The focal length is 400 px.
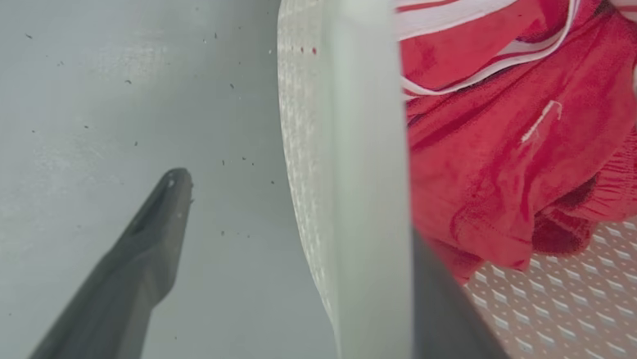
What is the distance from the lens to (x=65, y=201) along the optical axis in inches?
8.48

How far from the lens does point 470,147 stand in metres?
0.230

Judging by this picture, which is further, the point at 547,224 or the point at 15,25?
the point at 547,224

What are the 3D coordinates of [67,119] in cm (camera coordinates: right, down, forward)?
(-13.9, -3.3, 20.7)

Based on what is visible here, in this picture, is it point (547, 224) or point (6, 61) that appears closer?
point (6, 61)

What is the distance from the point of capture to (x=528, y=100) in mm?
225

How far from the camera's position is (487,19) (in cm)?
22.3

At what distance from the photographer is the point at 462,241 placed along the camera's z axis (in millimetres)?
240

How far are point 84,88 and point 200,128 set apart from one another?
0.067 m

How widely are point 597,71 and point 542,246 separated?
0.355 feet

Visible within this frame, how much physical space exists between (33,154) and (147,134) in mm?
61

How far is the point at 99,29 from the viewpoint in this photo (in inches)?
7.91

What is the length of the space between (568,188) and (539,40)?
83mm

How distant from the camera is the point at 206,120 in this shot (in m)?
0.228

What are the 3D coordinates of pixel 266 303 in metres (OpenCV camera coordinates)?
(-0.037, 0.086, 0.280)

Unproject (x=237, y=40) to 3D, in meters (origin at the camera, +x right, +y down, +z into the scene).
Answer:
(-0.046, -0.078, 0.216)

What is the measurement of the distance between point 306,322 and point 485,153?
16.7 centimetres

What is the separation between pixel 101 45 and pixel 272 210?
0.453ft

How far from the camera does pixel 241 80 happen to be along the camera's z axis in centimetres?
22.3

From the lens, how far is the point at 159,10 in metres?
0.205
